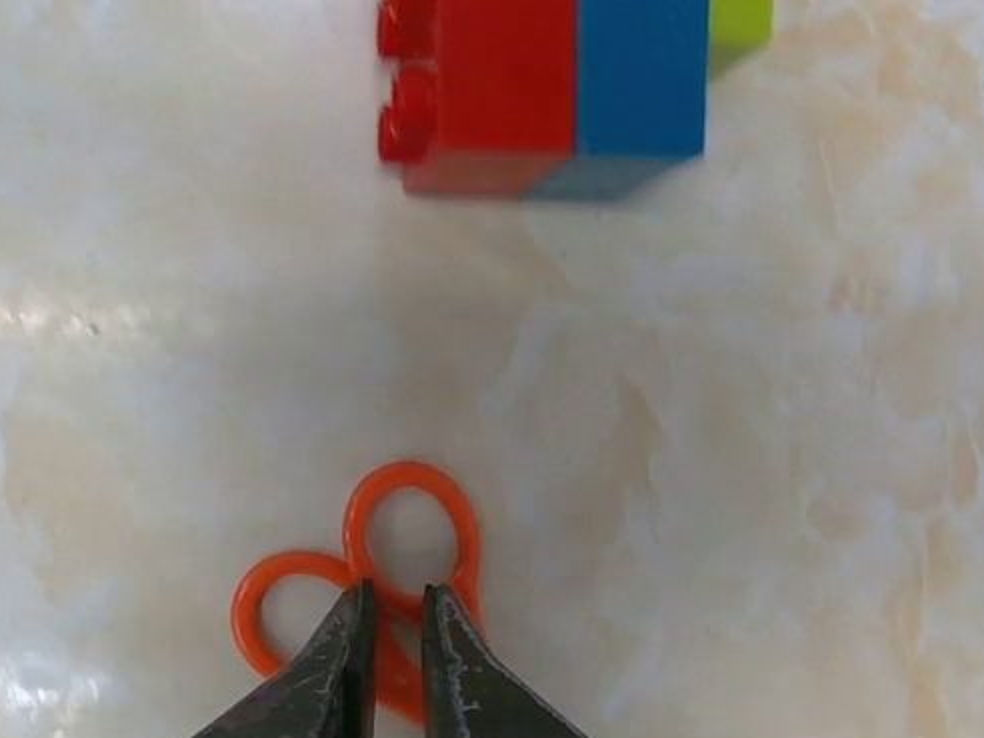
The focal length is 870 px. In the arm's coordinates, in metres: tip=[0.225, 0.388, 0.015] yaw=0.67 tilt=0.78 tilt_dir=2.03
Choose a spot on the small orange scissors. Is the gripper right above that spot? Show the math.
Small orange scissors: pixel (401, 695)
Going straight down, the gripper lands at: (395, 599)
Gap right in the image ~ 0.001 m
Gap up in the image ~ -0.018 m
Image right, in the arm's axes = (cos(yaw), sin(yaw)) = (cos(0.67), sin(0.67)) = (0.784, 0.621)
Image up, in the arm's axes = (-sin(yaw), cos(yaw)) = (-0.621, 0.784)
Move = gap right * image right + gap up * image up = 0.001 * (0.784, 0.621) + (-0.018) * (-0.621, 0.784) = (0.012, -0.013) m
New position = tip + move = (0.225, 0.388) + (0.012, -0.013) = (0.237, 0.375) m
Distance to move = sqrt(0.012**2 + (-0.013)**2) = 0.018 m
Lined up (within 0.02 m)? 0.018 < 0.02, so yes
